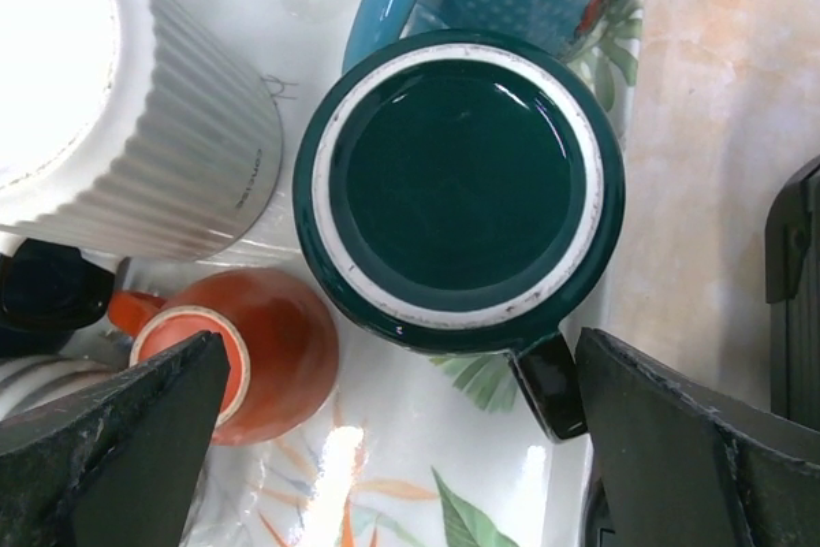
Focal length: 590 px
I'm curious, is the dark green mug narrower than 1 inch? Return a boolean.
False
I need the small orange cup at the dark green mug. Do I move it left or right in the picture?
Right.
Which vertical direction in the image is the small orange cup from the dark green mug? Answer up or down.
Down.
